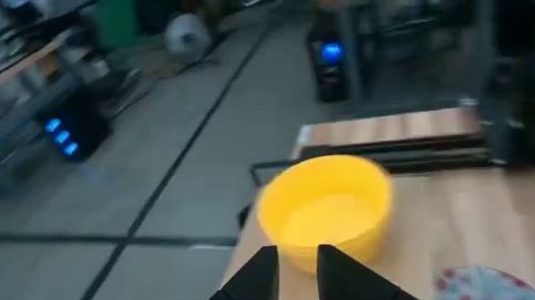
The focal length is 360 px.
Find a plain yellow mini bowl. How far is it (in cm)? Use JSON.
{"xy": [326, 214], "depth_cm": 33.7}
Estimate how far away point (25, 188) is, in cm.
305.3
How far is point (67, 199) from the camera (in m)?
2.696
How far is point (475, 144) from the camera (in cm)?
58.2
